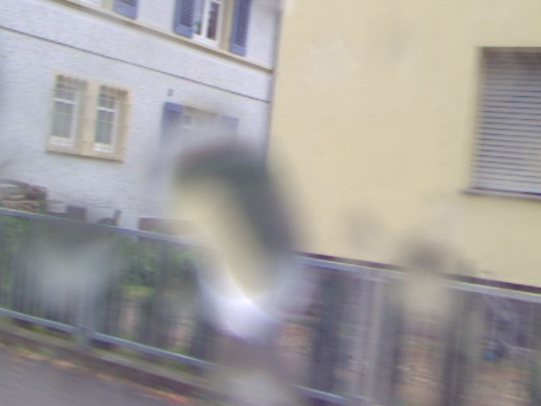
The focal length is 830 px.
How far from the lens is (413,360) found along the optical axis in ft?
25.2

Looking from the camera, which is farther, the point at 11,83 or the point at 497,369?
the point at 11,83

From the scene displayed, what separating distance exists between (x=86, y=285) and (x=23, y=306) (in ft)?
3.41

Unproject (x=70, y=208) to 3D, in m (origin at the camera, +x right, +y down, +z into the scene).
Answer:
(-3.64, 0.08, 15.42)

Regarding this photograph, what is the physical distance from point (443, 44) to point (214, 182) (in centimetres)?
1096

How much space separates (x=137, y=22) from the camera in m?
16.8

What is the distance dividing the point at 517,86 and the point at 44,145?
9392 mm

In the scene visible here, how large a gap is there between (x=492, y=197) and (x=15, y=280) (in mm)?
4731

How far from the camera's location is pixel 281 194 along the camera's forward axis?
992 centimetres

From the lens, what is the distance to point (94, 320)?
20.4ft

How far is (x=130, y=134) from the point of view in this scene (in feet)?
55.6

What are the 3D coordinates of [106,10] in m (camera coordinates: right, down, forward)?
(-3.12, -3.55, 16.12)

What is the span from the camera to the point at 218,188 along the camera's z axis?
768 inches

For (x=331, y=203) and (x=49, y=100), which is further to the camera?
(x=49, y=100)

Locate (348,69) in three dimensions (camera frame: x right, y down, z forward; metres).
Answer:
(0.91, -1.49, 9.51)

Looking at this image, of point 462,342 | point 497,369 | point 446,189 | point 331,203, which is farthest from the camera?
point 331,203

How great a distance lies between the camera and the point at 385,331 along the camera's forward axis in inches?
187

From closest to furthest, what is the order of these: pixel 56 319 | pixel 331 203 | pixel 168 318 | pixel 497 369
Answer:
pixel 168 318
pixel 56 319
pixel 497 369
pixel 331 203

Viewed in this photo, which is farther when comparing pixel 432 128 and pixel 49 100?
pixel 49 100

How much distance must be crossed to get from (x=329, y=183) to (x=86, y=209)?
272 inches

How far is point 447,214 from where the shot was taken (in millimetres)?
8777

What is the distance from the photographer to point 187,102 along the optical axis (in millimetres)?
18316

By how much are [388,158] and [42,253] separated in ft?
12.9
